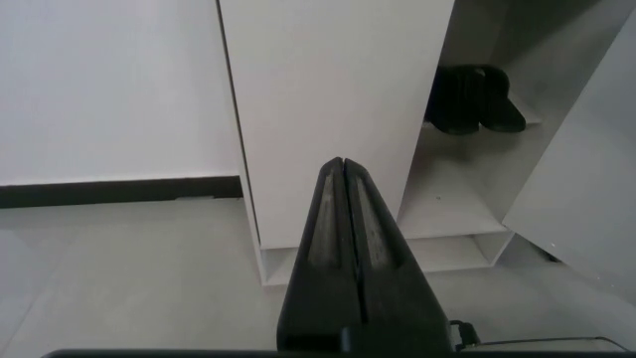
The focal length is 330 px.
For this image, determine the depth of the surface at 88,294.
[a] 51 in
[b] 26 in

b

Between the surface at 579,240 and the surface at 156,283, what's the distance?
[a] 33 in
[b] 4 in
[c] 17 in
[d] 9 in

a

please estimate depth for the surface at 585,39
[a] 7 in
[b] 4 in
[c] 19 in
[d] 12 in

c

